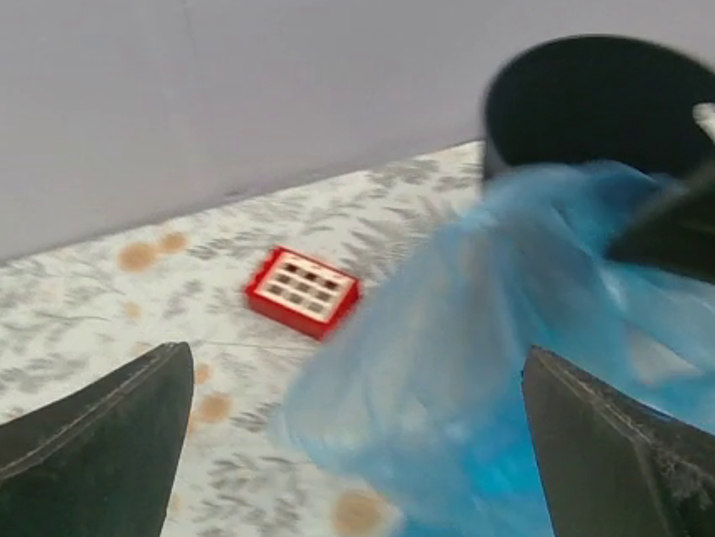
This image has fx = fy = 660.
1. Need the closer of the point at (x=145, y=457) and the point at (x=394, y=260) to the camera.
point at (x=145, y=457)
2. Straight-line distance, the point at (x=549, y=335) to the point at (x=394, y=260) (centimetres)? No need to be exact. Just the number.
40
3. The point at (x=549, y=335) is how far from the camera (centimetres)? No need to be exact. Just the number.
30
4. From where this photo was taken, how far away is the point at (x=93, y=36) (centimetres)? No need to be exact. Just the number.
56
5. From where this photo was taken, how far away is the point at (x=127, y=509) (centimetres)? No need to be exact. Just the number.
11
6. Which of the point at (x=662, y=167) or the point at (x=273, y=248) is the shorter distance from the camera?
point at (x=662, y=167)
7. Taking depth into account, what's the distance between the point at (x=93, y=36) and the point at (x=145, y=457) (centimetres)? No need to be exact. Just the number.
53
